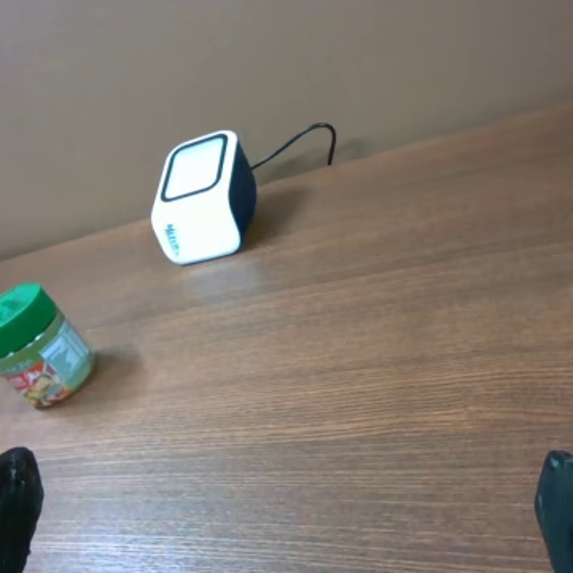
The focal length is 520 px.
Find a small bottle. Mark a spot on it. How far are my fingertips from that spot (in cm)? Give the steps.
Where the fingertips would meet: at (288, 475), depth ~ 9.5 cm
Small bottle: at (19, 333), depth ~ 38.6 cm
Ahead = object depth - fingertip depth = 38.6 - 9.5 = 29.1 cm
Right of the fingertips ~ -20.2 cm
Down from the fingertips ~ 0.1 cm
Straight-line distance = sqrt(ahead**2 + right**2 + down**2) = sqrt(29.1**2 + (-20.2)**2 + 0.1**2) = 35.4 cm
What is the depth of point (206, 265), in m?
0.52
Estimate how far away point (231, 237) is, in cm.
50.2
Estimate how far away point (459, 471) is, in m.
0.25
